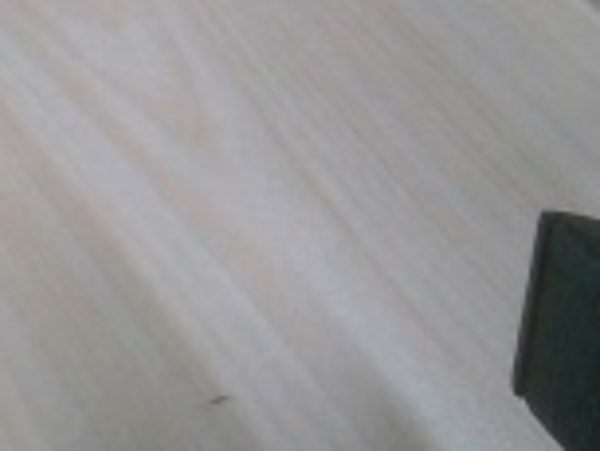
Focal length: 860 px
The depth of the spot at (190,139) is six inches.
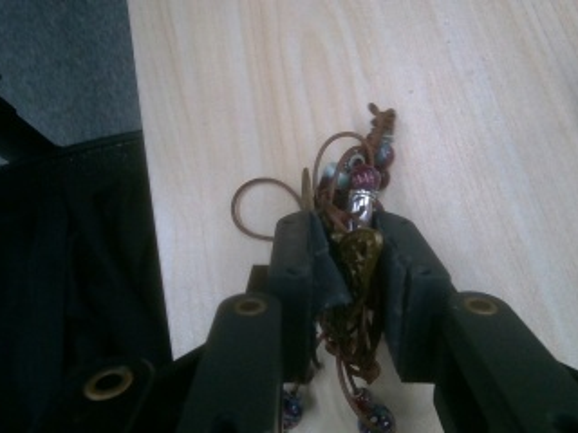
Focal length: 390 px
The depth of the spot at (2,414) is eight inches.
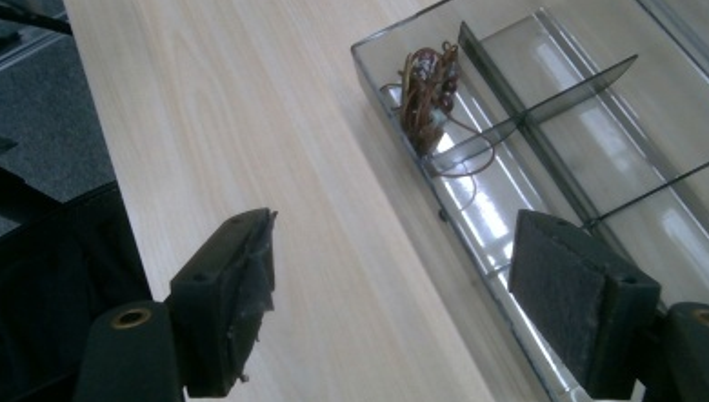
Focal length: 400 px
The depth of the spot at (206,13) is ten inches.
